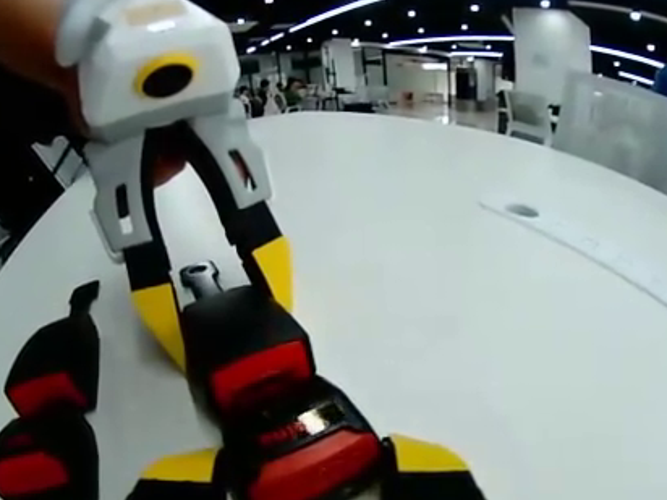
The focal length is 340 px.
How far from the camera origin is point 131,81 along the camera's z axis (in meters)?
0.095

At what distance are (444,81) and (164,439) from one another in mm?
6683

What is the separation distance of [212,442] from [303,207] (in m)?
0.271

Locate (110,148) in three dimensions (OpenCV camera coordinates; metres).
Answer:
(-0.104, -0.053, 0.135)

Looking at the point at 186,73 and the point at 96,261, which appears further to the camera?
the point at 96,261

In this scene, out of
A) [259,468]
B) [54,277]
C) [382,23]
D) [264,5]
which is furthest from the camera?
[382,23]

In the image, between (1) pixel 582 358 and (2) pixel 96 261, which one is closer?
(1) pixel 582 358

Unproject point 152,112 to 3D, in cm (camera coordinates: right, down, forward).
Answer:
(-6.8, -5.7, 11.3)

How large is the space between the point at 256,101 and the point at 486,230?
6059 millimetres

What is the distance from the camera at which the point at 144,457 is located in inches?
4.30

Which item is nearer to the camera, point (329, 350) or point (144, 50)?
point (144, 50)

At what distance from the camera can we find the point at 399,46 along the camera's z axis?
5.708m

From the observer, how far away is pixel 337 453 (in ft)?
0.307

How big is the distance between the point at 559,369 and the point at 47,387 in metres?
0.259

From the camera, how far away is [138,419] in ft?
0.416

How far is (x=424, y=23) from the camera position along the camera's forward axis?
204.41 inches

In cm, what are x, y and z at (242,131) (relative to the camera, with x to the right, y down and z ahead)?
(-4.8, -6.5, 17.4)

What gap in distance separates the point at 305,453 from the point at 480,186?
0.415 m

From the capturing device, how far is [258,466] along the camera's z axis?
8.8cm

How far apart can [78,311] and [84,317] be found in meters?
0.051

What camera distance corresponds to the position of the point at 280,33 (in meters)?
5.555

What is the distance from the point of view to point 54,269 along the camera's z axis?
0.915 ft

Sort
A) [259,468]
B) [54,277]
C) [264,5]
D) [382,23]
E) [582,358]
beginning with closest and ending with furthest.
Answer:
[259,468], [582,358], [54,277], [264,5], [382,23]
